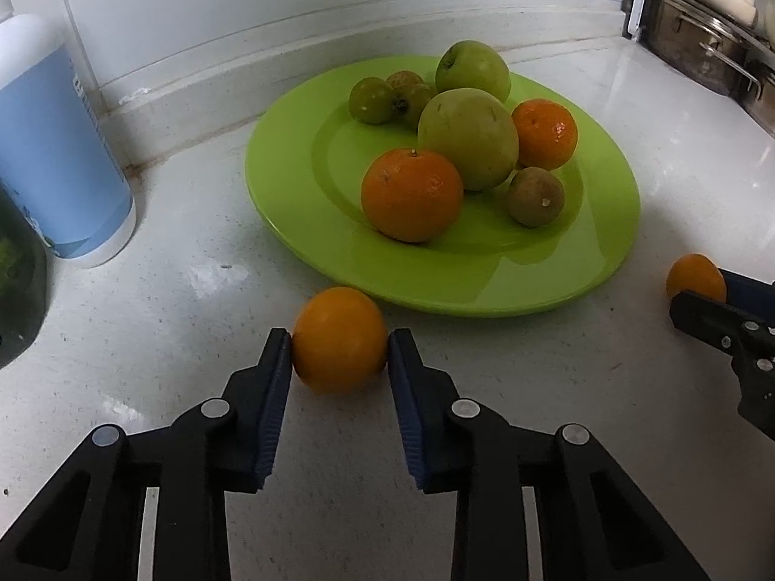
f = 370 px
[request] Does a push to the right in the image carry the orange at pixel (339, 339) away from or toward the white pump bottle at pixel (40, 136)?
[reply] away from
[request] Which side of the frame, right or left, would you cut away to lose the orange at pixel (339, 339) while keeping the white pump bottle at pixel (40, 136)?
[reply] right
[request] If you pan a magnifier upward starting at the photo's bottom edge, which of the white pump bottle at pixel (40, 136) or the orange at pixel (339, 339) does it pass over first?
[reply] the orange
